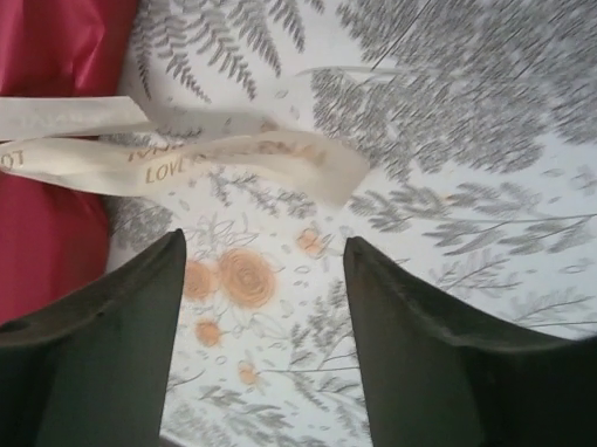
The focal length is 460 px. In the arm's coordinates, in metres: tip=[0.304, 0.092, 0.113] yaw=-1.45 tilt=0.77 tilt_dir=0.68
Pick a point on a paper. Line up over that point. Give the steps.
Paper: pixel (46, 1)
Going straight down, the gripper lands at: (356, 182)
Error right in the picture ≈ -0.143 m
Error up in the picture ≈ 0.089 m
Picture right, in the arm's axes = (cos(yaw), sin(yaw)) = (cos(-1.45), sin(-1.45)) = (0.121, -0.993)
Picture up, in the arm's axes = (-sin(yaw), cos(yaw)) = (0.993, 0.121)
Move = error right * picture right + error up * picture up = -0.143 * (0.121, -0.993) + 0.089 * (0.993, 0.121) = (0.071, 0.153) m
Goal = tip + move = (0.304, 0.092) + (0.071, 0.153) = (0.375, 0.245) m
Distance to move = sqrt(0.071^2 + 0.153^2) = 0.169 m
Lined up already (within 0.02 m)? 0.169 >= 0.02, so no
